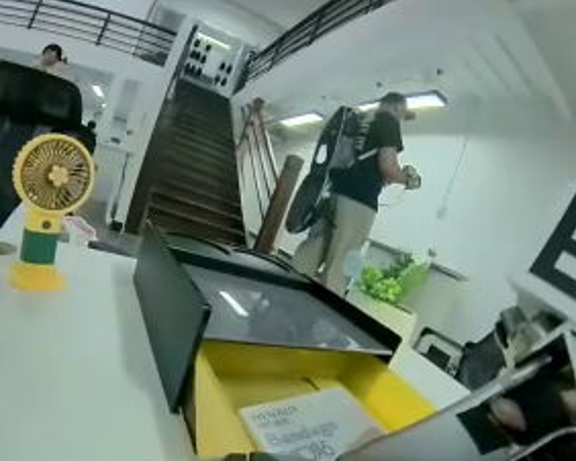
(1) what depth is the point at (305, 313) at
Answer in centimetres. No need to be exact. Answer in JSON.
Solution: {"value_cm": 30}
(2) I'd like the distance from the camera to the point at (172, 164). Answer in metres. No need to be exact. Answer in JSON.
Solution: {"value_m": 3.79}
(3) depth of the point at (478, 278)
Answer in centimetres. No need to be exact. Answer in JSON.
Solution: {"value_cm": 253}
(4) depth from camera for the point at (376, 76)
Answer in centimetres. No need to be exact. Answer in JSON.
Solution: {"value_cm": 349}
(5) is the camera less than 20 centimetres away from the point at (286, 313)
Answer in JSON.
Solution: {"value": false}
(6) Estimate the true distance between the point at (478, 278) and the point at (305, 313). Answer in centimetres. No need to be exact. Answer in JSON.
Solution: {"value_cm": 280}
